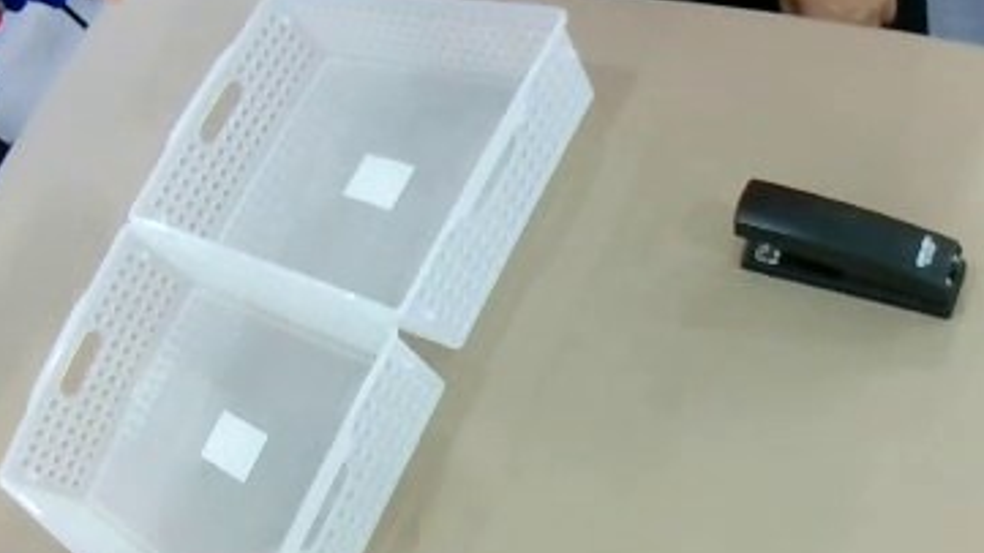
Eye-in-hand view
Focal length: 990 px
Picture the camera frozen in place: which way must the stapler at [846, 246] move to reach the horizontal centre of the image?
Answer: left
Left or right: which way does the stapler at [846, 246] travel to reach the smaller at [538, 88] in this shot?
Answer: left
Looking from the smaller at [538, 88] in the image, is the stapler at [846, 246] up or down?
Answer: down
